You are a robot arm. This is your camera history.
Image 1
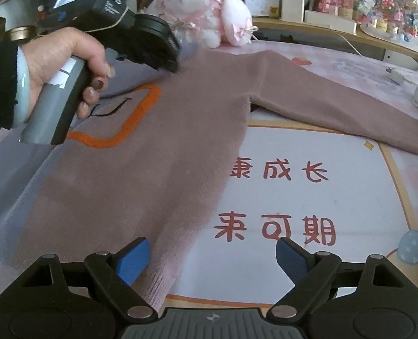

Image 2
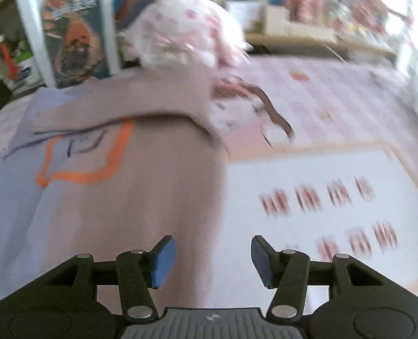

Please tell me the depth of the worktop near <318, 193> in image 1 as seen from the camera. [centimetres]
About 20.0 cm.

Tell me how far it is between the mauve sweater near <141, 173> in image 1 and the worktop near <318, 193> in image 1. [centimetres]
About 16.0 cm, straight-line.

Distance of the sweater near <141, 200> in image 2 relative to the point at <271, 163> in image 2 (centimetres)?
Roughly 14.6 cm in a straight line.

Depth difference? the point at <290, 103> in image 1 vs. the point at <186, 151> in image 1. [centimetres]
5.2 cm.

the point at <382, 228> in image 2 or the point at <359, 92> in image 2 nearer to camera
The point at <382, 228> in image 2.

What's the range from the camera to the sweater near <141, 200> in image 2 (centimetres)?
Close to 23.0 cm.

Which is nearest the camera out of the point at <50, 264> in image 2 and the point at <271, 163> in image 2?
The nearer one is the point at <50, 264> in image 2.

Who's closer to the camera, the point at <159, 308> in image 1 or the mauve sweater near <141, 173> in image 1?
It's the point at <159, 308> in image 1.

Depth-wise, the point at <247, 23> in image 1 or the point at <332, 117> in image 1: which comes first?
I'd say the point at <332, 117> in image 1.

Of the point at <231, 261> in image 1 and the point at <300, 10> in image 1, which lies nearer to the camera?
It looks like the point at <231, 261> in image 1 is nearer.

